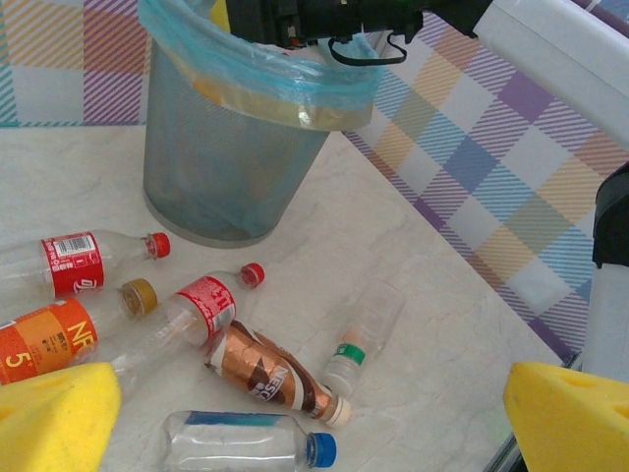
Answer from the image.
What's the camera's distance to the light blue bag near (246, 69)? 33.9 cm
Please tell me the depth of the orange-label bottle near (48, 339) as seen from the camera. 32.3 cm
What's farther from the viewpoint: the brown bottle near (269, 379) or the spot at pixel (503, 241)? The spot at pixel (503, 241)
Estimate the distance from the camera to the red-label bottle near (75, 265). 37.9 cm
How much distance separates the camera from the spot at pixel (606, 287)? 33.8 cm
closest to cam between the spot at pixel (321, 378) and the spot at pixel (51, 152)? The spot at pixel (321, 378)
